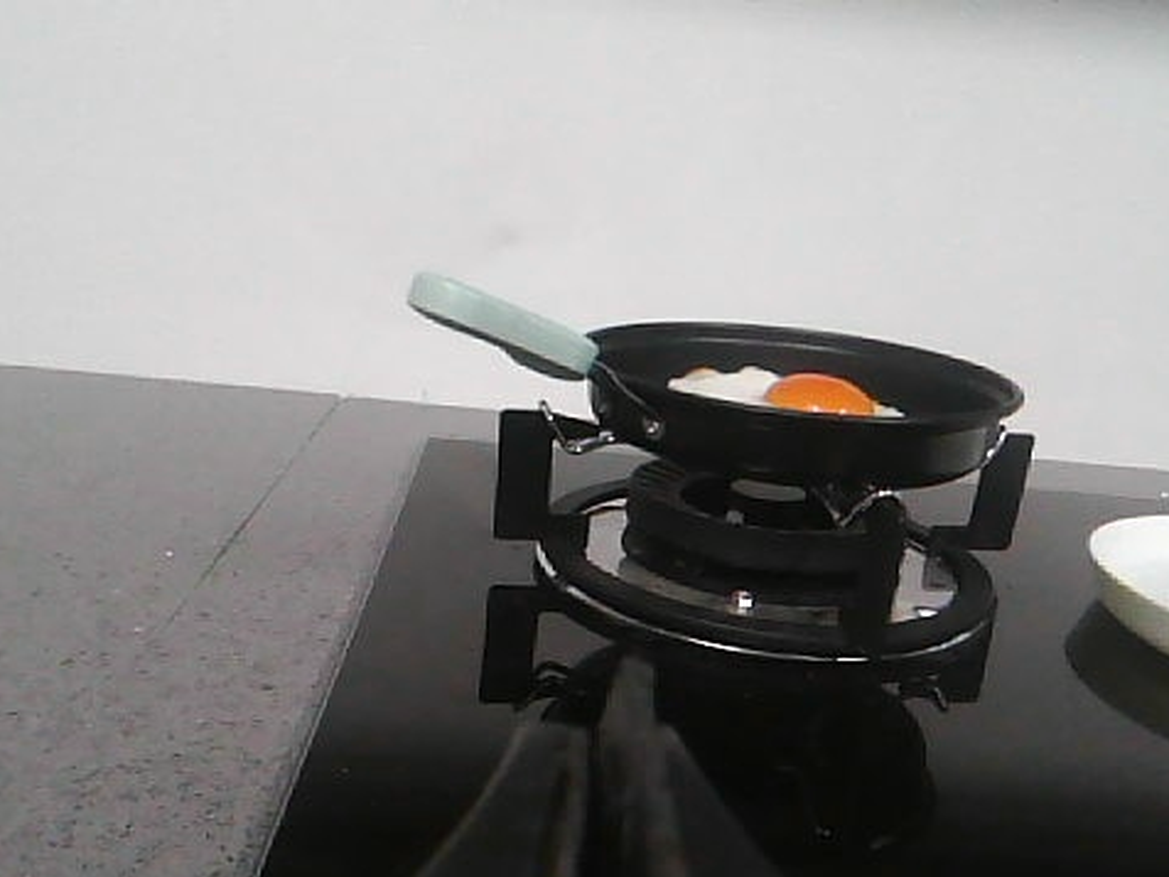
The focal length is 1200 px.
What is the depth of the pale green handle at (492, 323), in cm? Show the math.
Physical span ~ 6.2 cm
Edge pixels: (410, 288), (591, 365)
Span in pixels = sqrt((591 - 410)**2 + (365 - 288)**2) = 197 px
Depth = focal length * physical span / span in pixels = 1200 * 6.2 / 197 = 37.8 cm
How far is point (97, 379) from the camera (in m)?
0.70
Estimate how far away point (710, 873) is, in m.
0.09
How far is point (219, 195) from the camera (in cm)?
67.5
